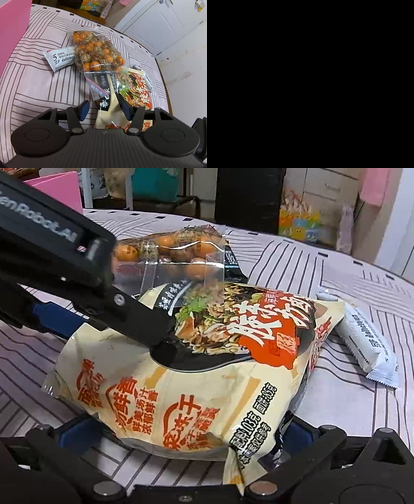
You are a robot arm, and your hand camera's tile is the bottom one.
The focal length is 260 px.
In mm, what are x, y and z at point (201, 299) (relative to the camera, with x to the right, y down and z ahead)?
(-3, -23, 166)

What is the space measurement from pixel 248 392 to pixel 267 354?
0.075 ft

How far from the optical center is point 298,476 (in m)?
0.059

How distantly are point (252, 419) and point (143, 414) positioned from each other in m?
0.048

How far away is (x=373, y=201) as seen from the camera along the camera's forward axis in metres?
0.923

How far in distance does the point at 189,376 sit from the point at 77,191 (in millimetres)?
310

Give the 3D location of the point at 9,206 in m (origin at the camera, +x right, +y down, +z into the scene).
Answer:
(-0.065, -0.046, 0.062)

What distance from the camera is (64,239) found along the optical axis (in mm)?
79

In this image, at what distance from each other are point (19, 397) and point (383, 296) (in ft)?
1.308

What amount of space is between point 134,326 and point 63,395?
0.054 meters

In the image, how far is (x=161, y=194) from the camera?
135.8cm

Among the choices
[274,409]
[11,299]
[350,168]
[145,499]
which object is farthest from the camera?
[350,168]

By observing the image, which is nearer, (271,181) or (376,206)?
(376,206)

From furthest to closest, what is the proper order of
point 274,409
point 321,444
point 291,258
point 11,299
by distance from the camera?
point 291,258, point 11,299, point 274,409, point 321,444

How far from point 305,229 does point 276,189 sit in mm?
340

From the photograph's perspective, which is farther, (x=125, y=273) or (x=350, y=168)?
(x=350, y=168)

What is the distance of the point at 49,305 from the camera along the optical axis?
150 mm

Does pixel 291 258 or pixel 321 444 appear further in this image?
pixel 291 258

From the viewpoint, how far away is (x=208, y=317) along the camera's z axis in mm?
150

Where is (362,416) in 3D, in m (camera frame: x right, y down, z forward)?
(0.111, 0.054, 0.158)

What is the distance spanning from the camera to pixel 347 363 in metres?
0.193

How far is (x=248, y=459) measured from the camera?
0.304 feet

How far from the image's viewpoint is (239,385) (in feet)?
0.347
